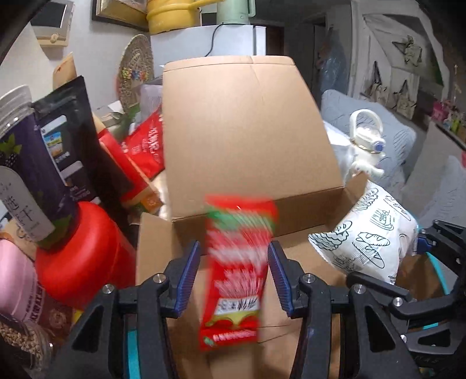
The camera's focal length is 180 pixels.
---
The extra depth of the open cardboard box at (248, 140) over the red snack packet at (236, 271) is 9.6 centimeters.
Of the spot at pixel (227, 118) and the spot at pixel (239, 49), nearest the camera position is the spot at pixel (227, 118).
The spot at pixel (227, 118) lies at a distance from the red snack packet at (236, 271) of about 17.5 centimeters.
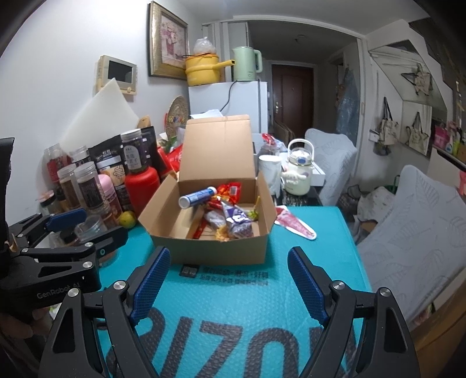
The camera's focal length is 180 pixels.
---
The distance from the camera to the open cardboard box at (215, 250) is 33.1 centimeters.
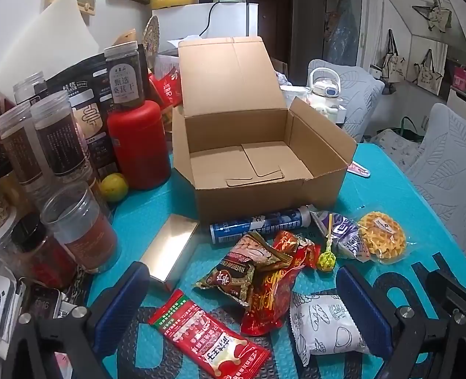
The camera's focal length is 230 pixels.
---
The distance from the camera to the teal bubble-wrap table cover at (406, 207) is 35.1 centimeters.
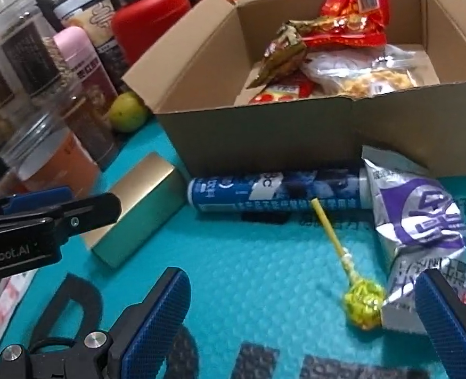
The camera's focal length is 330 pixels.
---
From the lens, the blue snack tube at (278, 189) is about 22.4 centimeters away.
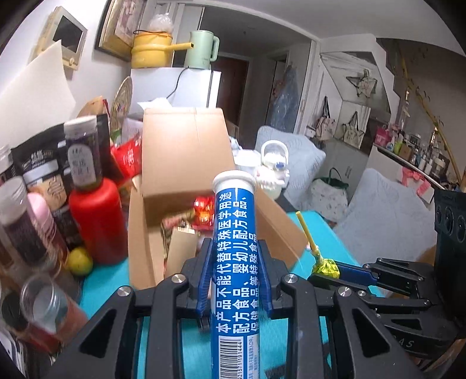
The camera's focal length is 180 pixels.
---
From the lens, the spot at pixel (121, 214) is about 28.2 centimeters away.
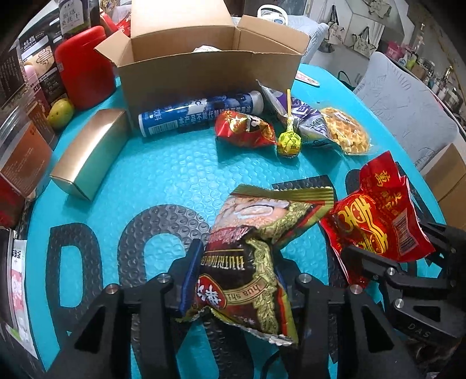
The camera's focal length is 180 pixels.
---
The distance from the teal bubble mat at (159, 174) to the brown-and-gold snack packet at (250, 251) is 11.7 centimeters.
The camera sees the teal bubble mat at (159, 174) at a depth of 15.5 centimeters.
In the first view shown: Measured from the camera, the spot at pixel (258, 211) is 12.6 centimeters away.
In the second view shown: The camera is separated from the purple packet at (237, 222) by 37.9 centimeters.
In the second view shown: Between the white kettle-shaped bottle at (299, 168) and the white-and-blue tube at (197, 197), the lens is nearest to the white-and-blue tube.
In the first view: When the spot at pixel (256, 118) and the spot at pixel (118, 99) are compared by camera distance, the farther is the spot at pixel (118, 99).
